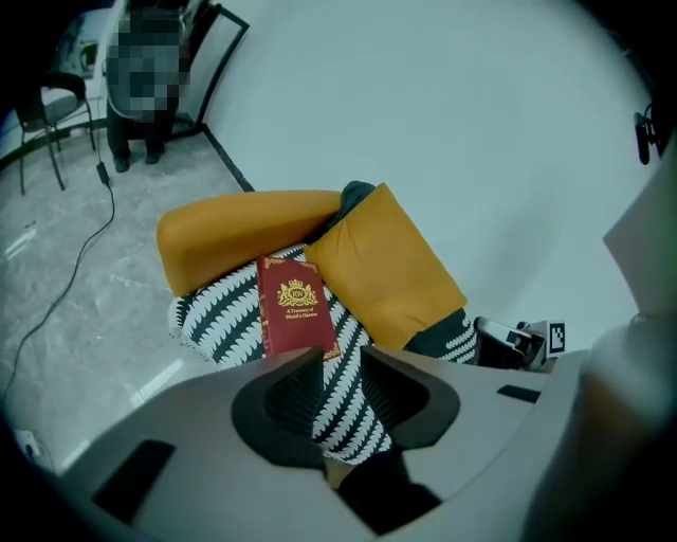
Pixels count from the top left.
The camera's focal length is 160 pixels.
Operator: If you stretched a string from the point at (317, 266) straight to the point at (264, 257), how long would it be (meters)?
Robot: 0.162 meters
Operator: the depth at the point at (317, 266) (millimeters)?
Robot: 486 millimeters
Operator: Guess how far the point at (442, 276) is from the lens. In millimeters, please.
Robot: 479 millimeters
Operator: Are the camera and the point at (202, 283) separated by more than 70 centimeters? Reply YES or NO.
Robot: NO
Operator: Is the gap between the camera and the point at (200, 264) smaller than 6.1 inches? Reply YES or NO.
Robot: NO
